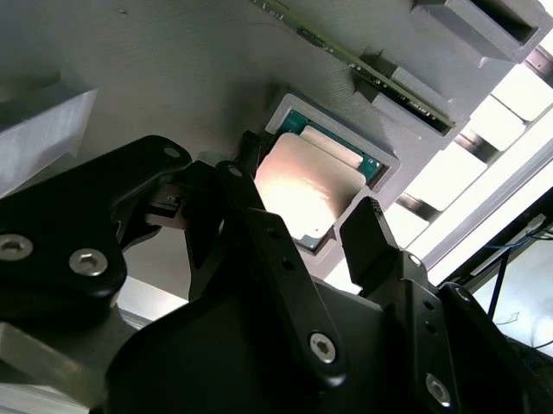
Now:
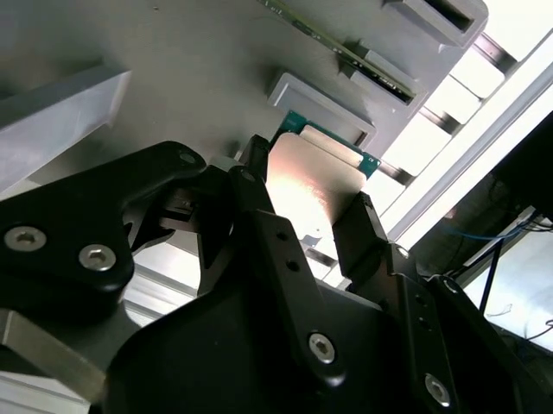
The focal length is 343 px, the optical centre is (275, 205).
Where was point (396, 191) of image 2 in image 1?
[418, 228]
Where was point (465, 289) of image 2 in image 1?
[474, 296]
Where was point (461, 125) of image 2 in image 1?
[500, 152]
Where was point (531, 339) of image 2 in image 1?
[538, 348]
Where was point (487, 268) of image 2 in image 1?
[494, 276]
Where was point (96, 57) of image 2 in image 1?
[52, 73]
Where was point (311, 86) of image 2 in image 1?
[320, 109]
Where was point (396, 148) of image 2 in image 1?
[420, 180]
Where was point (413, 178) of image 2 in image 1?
[438, 212]
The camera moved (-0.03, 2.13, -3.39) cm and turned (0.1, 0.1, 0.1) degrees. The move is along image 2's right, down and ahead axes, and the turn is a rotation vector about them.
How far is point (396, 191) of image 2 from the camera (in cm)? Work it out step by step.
Same point in image 1: (418, 228)
Lens distortion: small
With the camera's turn undone = (418, 228) rotated by (-0.1, -0.1, -0.1) degrees = (417, 228)
Disparity in y = 228 - 191 = 37 px
Pixels from centre = 228 - 205 = 23 px
Depth = (focal length * move down - pixels from centre * move ahead) / disparity = (343 * 2.13 - 23 * (-3.39)) / 37 = (730.59 - (-77.97)) / 37 = 808.56 / 37 = 21.9 cm
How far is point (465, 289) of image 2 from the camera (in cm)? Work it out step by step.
Same point in image 1: (474, 296)
Lens distortion: small
With the camera's turn undone = (474, 296) rotated by (-0.1, -0.1, -0.1) degrees = (473, 296)
Disparity in x = 473 - 465 = 8 px, too small to triangulate
Estimated depth ~ 121.6 cm
